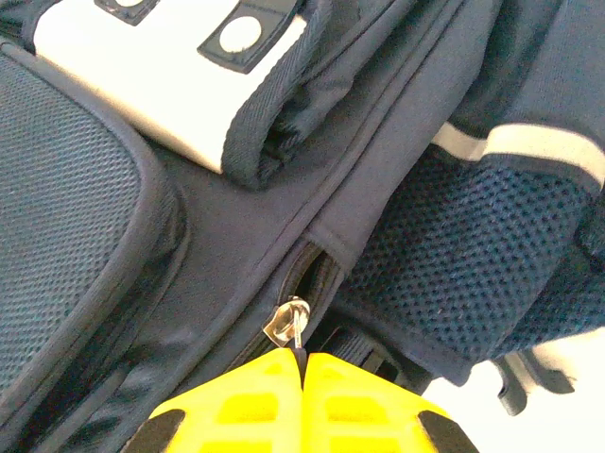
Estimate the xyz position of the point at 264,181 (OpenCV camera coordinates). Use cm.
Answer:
(-1.2, -1.5, 11.4)

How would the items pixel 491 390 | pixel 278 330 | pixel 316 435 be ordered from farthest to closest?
pixel 491 390 → pixel 278 330 → pixel 316 435

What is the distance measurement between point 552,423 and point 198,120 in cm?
18.0

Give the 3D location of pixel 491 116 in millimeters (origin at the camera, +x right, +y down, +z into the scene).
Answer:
(67, -40, 132)

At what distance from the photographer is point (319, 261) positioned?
107 mm

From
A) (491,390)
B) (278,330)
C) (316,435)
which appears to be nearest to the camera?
(316,435)

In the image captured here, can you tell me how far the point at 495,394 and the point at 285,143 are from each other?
0.140 m

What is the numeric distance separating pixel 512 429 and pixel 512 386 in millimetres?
17

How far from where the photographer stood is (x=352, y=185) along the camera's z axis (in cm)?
11.0

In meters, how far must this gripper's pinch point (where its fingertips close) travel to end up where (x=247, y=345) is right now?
0.020

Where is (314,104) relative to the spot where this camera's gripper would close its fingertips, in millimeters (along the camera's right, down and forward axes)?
(3, -73, 17)

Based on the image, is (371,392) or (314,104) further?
(314,104)

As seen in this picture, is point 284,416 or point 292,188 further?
point 292,188

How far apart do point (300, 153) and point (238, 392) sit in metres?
0.070

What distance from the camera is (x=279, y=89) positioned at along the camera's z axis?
10.7 cm

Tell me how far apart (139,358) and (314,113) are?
8.7 cm

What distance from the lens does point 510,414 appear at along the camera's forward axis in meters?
0.156

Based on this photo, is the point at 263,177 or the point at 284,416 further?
the point at 263,177

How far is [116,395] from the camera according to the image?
0.103 m

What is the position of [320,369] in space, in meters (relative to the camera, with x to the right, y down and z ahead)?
(0.004, 0.030, 0.080)

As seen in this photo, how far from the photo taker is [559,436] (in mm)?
149

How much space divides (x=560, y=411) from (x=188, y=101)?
18.6 cm

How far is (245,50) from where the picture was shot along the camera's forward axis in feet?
0.398

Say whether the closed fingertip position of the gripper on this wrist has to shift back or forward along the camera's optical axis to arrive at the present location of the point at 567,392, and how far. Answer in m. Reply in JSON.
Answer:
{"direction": "forward", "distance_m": 0.058}

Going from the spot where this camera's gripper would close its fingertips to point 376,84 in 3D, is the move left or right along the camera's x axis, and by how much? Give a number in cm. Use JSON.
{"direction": "right", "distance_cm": 2.2}

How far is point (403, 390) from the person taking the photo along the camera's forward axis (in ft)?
0.233

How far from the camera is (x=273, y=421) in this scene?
62mm
